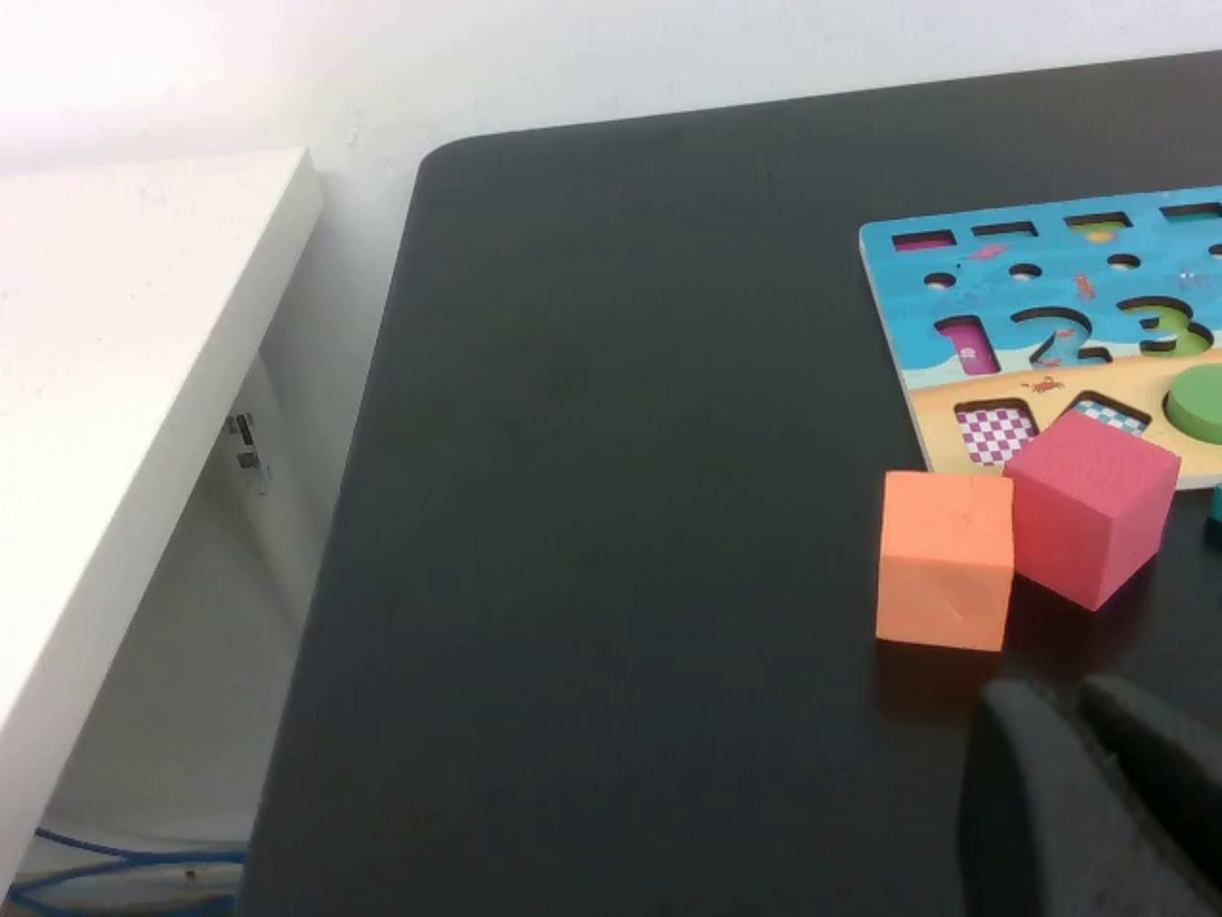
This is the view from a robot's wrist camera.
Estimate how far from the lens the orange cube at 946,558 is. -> Approximately 33.0 centimetres.
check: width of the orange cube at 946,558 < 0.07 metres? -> Yes.
